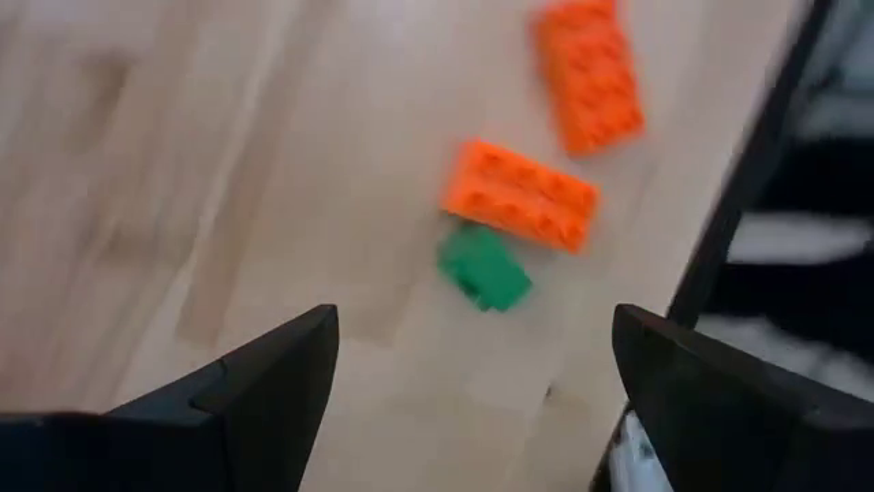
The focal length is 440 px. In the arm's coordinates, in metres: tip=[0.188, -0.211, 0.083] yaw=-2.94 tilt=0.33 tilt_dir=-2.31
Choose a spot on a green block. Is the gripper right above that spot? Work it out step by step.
Green block: pixel (478, 261)
Where the gripper would land: (406, 261)
Gap right in the image: about 0.025 m
Gap up in the image: about 0.003 m
Image right, in the arm's axes = (cos(yaw), sin(yaw)) = (cos(-2.94), sin(-2.94)) = (-0.980, -0.200)
Image up, in the arm's axes = (-sin(yaw), cos(yaw)) = (0.200, -0.980)
Move = gap right * image right + gap up * image up = 0.025 * (-0.980, -0.200) + 0.003 * (0.200, -0.980) = (-0.024, -0.008) m
Goal = tip + move = (0.188, -0.211) + (-0.024, -0.008) = (0.164, -0.219) m
Distance to move = sqrt((-0.024)^2 + (-0.008)^2) = 0.025 m
Lined up (within 0.02 m)? 0.025 >= 0.02, so no
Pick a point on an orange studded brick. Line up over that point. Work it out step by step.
Orange studded brick: pixel (508, 192)
Where the gripper would land: (406, 261)
Gap right in the image: about 0.037 m
Gap up in the image: about 0.031 m
Image right, in the arm's axes = (cos(yaw), sin(yaw)) = (cos(-2.94), sin(-2.94)) = (-0.980, -0.200)
Image up, in the arm's axes = (-sin(yaw), cos(yaw)) = (0.200, -0.980)
Move = gap right * image right + gap up * image up = 0.037 * (-0.980, -0.200) + 0.031 * (0.200, -0.980) = (-0.030, -0.038) m
Goal = tip + move = (0.188, -0.211) + (-0.030, -0.038) = (0.158, -0.249) m
Distance to move = sqrt((-0.030)^2 + (-0.038)^2) = 0.048 m
Lined up already (within 0.02 m)? 0.048 >= 0.02, so no
